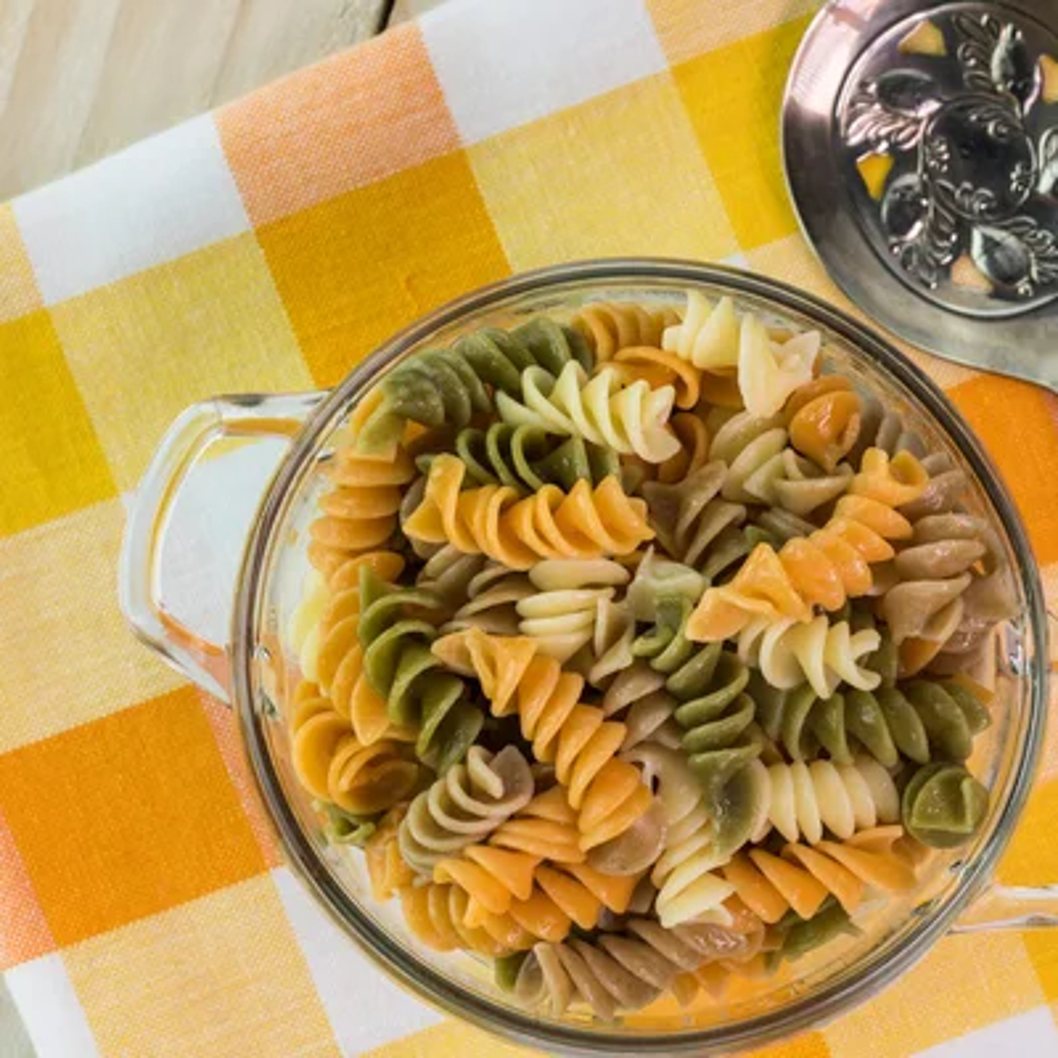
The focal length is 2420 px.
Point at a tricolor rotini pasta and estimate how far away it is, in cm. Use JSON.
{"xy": [641, 651], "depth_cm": 43.5}
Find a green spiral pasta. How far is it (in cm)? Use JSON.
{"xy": [710, 718], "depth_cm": 43.5}
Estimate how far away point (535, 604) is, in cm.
43.6
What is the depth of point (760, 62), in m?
0.540
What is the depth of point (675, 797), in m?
0.437
